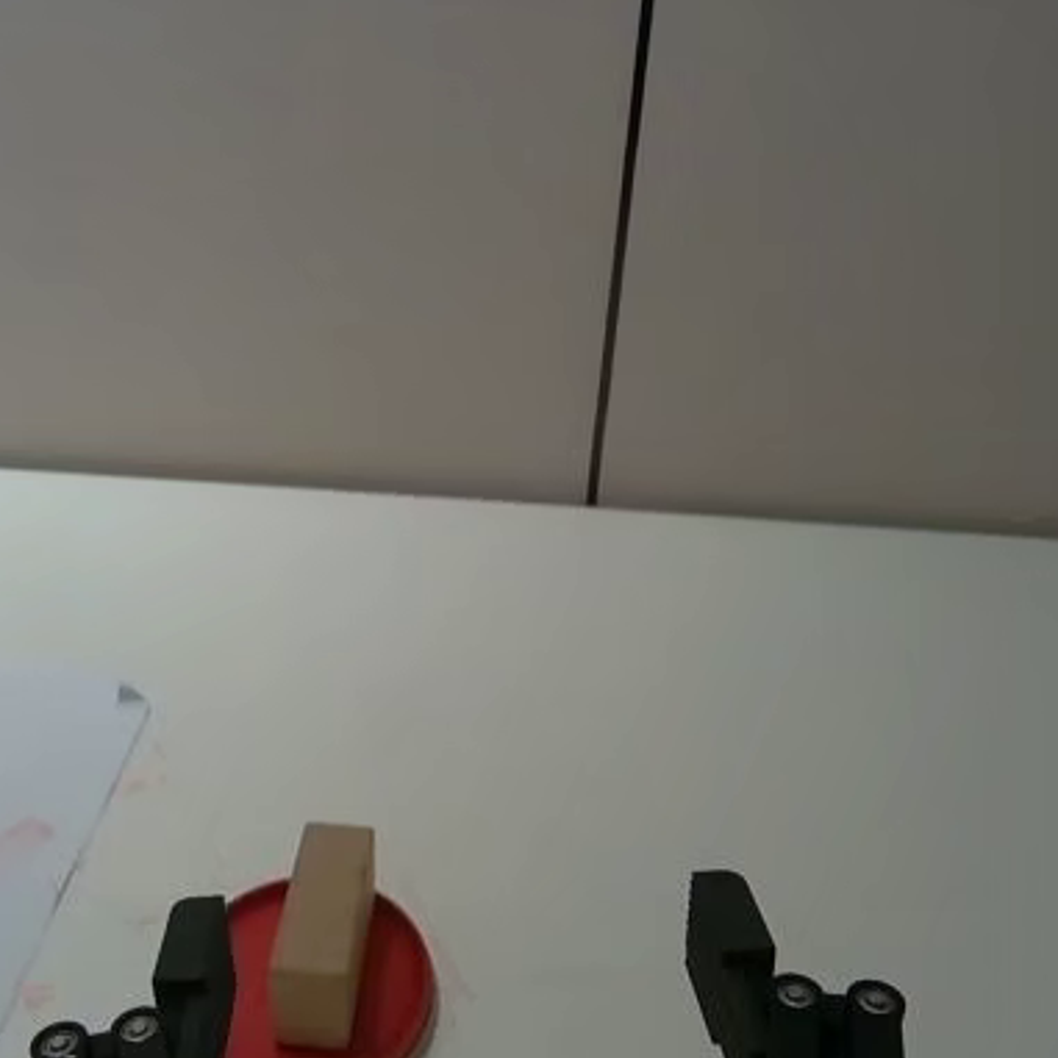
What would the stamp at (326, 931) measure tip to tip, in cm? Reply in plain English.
Best guess, 5.4 cm.
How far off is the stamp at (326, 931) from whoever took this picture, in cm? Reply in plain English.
The camera is 25.6 cm from the stamp at (326, 931).
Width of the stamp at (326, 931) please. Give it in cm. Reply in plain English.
About 2.0 cm, judging by the image.
